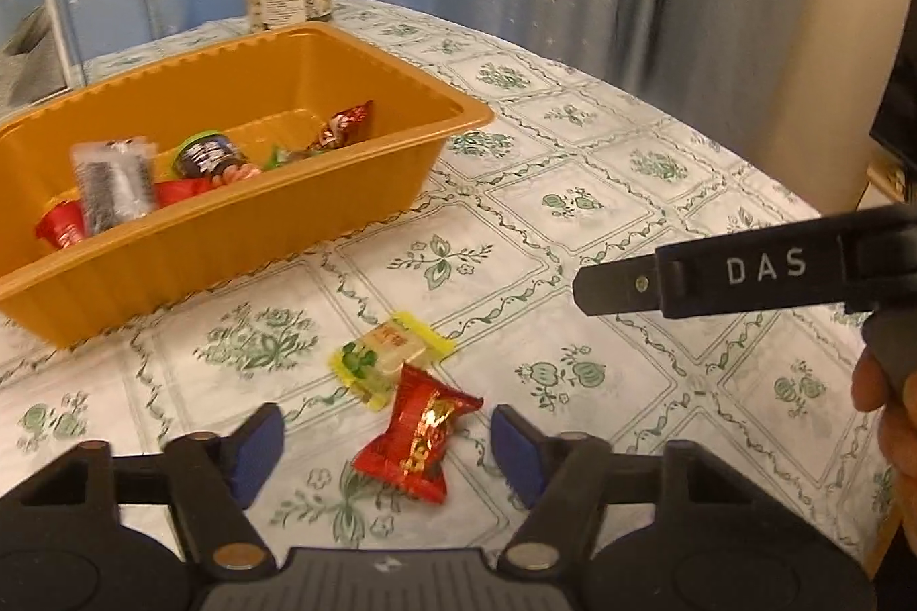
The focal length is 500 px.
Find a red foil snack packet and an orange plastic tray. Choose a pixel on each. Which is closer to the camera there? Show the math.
Red foil snack packet: at (405, 455), depth ≈ 16.2 cm
Orange plastic tray: at (266, 88), depth ≈ 35.6 cm
Depths: 16.2 < 35.6
Closer to the camera: red foil snack packet
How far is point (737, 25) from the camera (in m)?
0.85
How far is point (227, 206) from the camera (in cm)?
19.7
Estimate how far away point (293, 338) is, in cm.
21.7
